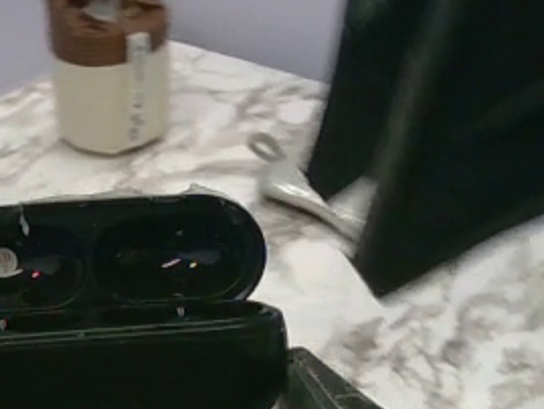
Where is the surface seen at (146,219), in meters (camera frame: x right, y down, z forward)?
(-0.024, 0.003, 0.149)

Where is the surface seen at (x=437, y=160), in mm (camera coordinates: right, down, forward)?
(33, -8, 170)

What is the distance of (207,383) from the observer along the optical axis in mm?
127

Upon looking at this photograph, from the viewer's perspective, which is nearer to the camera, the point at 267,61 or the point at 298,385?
the point at 298,385

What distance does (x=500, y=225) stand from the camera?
6.88 inches

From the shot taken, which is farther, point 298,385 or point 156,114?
point 156,114

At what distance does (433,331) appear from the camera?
0.531 m

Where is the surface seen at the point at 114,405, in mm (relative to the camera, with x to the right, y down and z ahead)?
(-25, 33, 124)

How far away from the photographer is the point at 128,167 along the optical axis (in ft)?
2.319

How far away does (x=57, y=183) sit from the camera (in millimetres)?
680

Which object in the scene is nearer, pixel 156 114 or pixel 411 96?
pixel 411 96

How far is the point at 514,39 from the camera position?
0.162m

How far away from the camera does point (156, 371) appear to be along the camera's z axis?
125 mm

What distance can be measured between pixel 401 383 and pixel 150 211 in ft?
1.214

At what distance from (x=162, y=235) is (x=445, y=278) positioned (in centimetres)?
45.4

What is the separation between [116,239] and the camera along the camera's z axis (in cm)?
14.7

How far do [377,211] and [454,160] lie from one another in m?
0.018

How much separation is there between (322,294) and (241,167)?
188 millimetres

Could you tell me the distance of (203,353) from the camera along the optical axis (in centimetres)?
12.6

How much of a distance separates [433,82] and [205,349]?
73 millimetres

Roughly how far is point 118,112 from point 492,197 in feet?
1.812

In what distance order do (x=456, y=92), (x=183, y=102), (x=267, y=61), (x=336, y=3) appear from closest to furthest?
(x=456, y=92) < (x=183, y=102) < (x=336, y=3) < (x=267, y=61)

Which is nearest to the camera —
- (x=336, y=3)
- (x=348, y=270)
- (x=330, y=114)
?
(x=330, y=114)
